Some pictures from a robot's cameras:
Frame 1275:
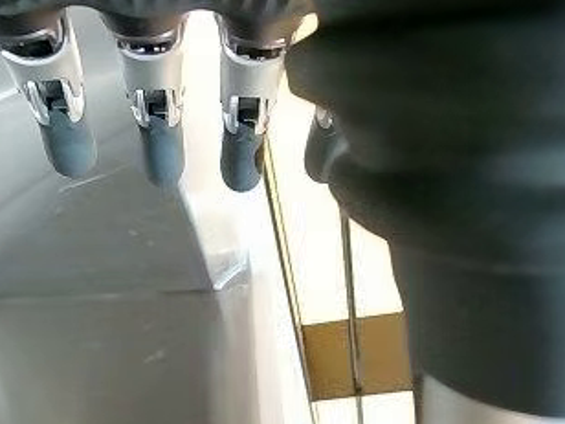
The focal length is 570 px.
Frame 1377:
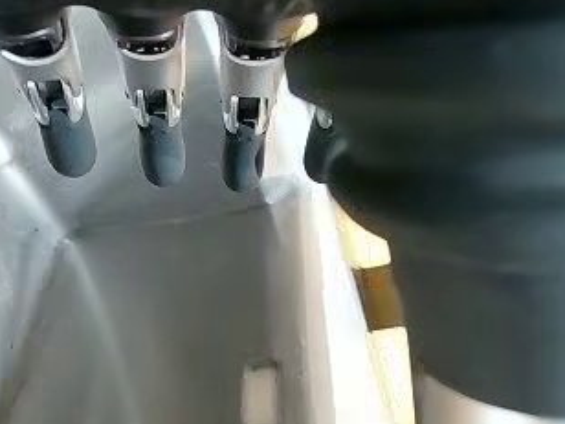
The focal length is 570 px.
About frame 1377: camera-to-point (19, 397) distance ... 380 mm
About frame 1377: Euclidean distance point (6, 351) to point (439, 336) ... 408 mm
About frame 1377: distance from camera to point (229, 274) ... 427 mm
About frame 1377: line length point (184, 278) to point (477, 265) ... 391 mm
